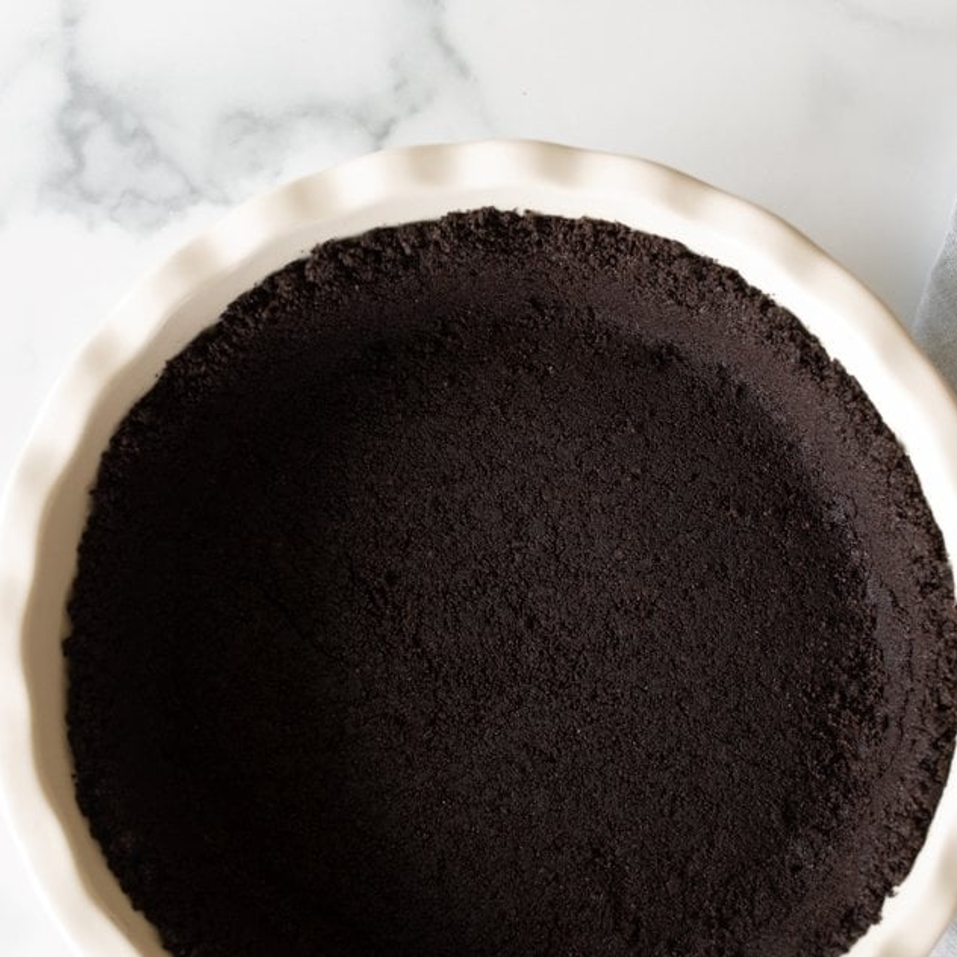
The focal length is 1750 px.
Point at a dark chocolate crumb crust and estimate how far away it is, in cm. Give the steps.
Pixel: (508, 654)
Opposite edges: (77, 574), (950, 741)
Span in the image = √((950 - 77)² + (741 - 574)²) = 889 px
Physical span ≈ 24.2 cm
Depth = focal length × physical span / span in the image = 1750 × 24.2 / 889 = 47.6 cm
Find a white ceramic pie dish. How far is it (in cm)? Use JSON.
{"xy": [55, 564], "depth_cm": 44.6}
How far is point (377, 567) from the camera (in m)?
0.480
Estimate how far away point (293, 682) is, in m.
0.479
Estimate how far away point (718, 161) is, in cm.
49.3
